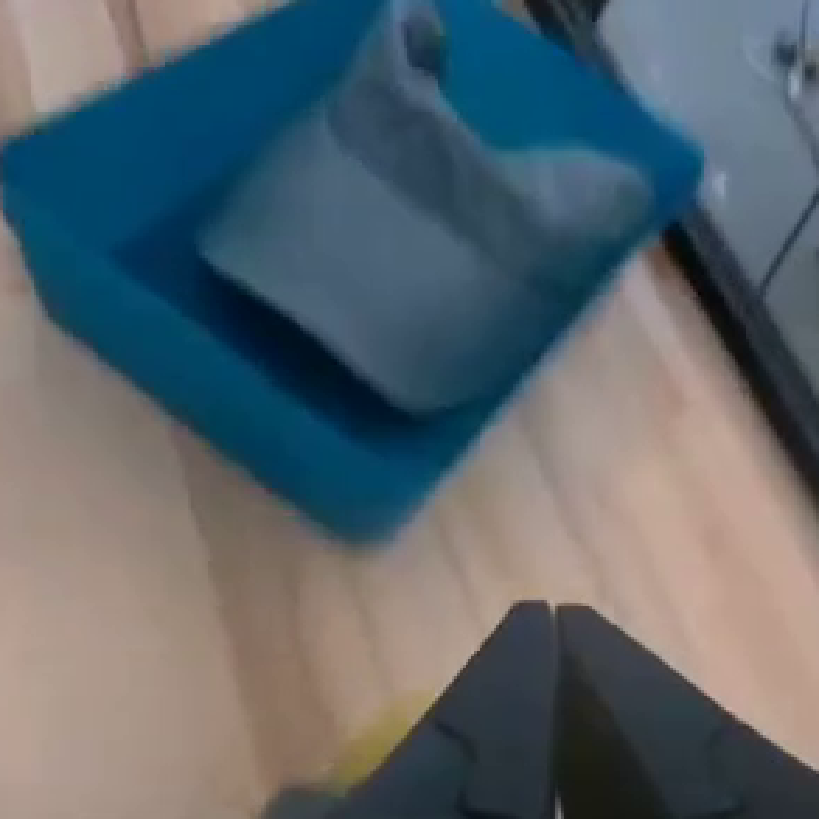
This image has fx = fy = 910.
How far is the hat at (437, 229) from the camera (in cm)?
38.6
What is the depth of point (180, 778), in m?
0.283
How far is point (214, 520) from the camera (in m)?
0.329
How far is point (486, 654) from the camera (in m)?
0.088
